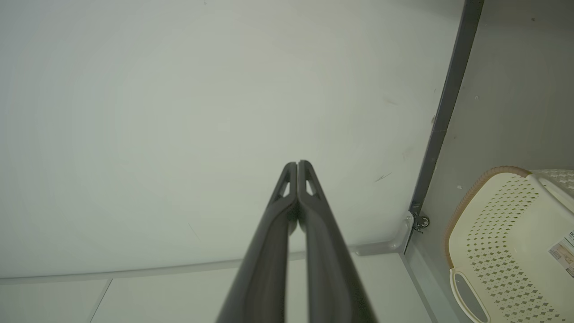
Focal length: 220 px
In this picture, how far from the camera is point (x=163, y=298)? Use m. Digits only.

0.74

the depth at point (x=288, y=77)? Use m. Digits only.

0.50

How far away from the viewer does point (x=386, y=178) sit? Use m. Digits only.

0.71

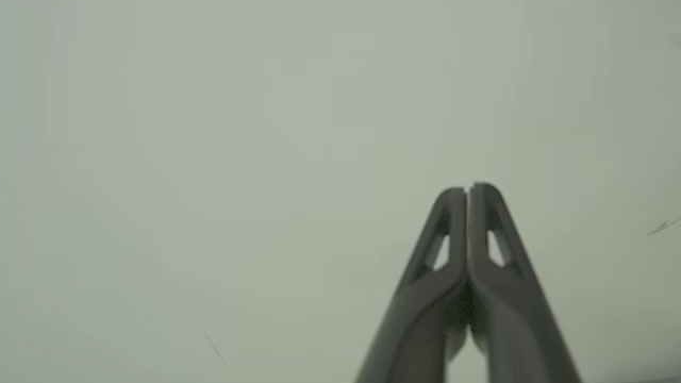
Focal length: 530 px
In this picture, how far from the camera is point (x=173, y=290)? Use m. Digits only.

0.74

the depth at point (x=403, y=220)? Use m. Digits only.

0.66

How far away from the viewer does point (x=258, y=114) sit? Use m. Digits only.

0.58

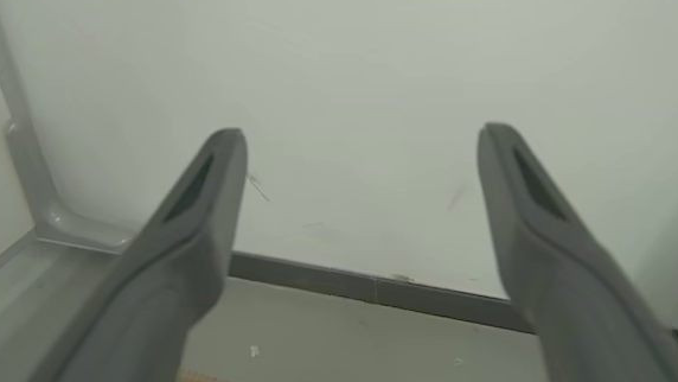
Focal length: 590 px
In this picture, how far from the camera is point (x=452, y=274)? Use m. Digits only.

0.71

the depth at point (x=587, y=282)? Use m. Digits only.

0.08

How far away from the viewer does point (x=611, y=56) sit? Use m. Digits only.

0.50

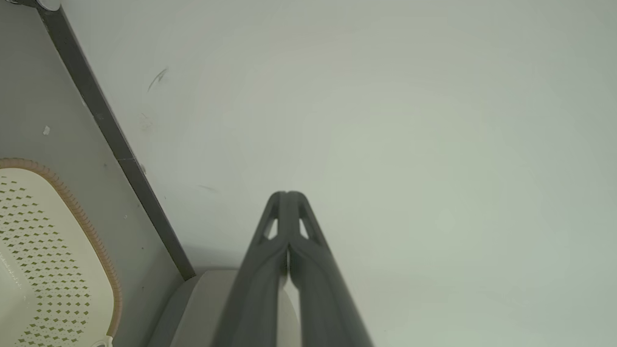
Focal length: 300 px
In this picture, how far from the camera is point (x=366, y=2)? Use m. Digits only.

0.39

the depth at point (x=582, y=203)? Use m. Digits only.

0.54

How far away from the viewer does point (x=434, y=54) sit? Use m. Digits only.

0.42

